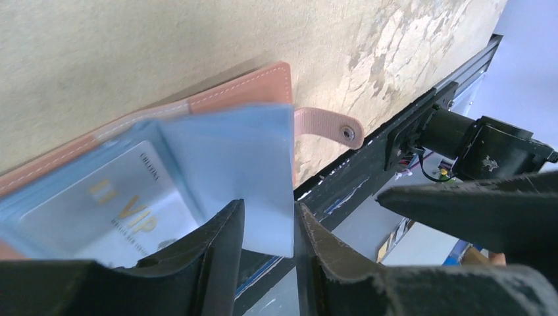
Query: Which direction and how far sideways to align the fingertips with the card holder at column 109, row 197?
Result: 7.0 cm left
